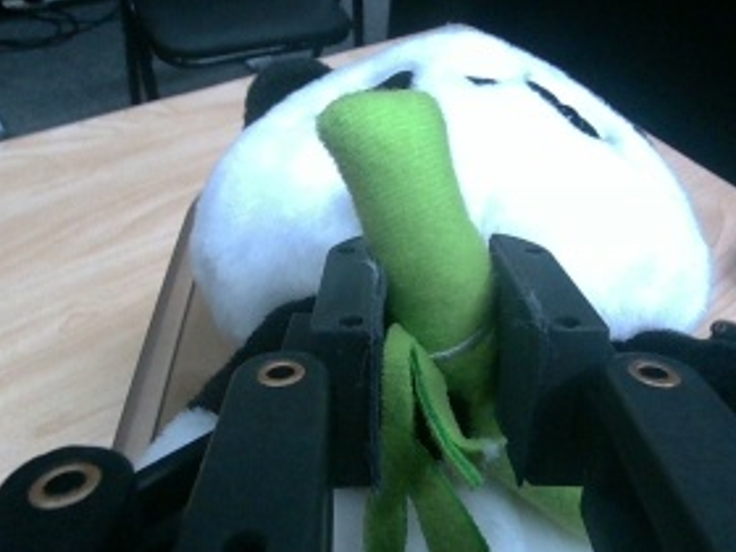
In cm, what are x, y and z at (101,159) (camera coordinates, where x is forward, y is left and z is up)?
(42.0, 19.6, 8.6)

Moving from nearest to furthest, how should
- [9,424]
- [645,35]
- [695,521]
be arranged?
[695,521], [9,424], [645,35]

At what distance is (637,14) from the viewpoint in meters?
0.936

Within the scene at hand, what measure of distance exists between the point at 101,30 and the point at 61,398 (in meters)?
1.776

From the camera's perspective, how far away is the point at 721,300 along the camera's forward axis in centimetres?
38.2

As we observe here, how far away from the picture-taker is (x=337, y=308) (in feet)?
0.262

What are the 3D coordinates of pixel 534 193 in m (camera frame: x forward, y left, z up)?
(0.107, -0.032, 0.016)

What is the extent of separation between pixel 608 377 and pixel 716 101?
3.216ft

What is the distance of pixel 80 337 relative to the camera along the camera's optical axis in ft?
1.040

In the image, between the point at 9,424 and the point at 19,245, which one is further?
the point at 19,245

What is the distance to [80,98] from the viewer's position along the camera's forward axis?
58.39 inches

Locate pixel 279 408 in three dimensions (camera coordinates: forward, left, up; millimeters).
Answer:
(65, 10, -15)

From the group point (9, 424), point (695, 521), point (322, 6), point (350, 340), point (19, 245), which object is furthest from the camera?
point (322, 6)

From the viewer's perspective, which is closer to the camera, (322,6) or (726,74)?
(726,74)

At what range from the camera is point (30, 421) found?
0.283 meters

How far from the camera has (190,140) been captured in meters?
0.445

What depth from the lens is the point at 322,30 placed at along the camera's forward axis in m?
0.989

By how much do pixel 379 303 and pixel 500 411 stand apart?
2.8 centimetres

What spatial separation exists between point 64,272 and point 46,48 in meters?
1.619

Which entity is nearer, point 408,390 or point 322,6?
point 408,390

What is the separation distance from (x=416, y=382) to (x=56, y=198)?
0.376 metres

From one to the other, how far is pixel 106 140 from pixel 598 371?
44.3cm

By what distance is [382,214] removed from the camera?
86 millimetres
